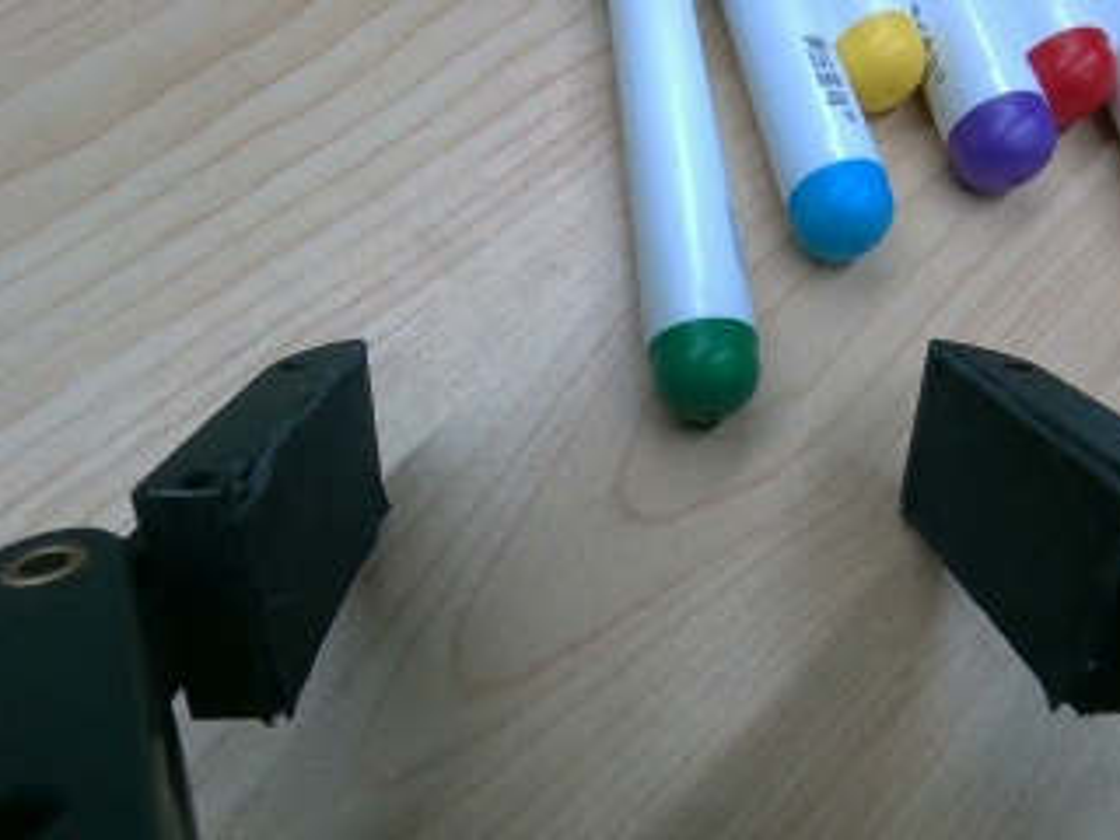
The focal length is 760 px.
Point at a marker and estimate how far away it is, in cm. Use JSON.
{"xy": [687, 264], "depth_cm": 10.2}
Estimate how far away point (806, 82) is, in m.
0.117
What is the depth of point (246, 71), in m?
0.136
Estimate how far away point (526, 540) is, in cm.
10.1
